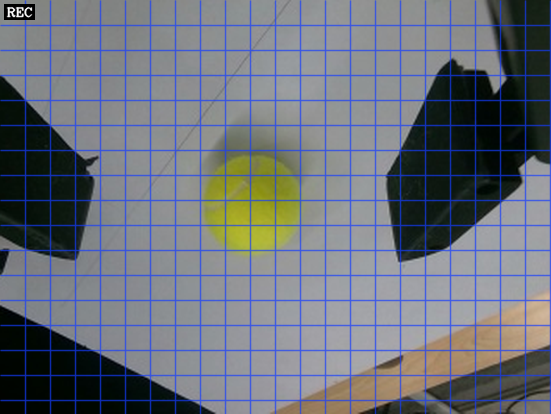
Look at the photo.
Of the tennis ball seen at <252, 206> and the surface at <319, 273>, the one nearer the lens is the tennis ball seen at <252, 206>.
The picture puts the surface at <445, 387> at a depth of 63.0 in.
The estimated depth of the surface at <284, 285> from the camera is 13.5 in.
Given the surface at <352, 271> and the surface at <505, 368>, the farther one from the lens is the surface at <505, 368>.
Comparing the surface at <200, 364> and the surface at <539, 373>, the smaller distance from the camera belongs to the surface at <200, 364>.
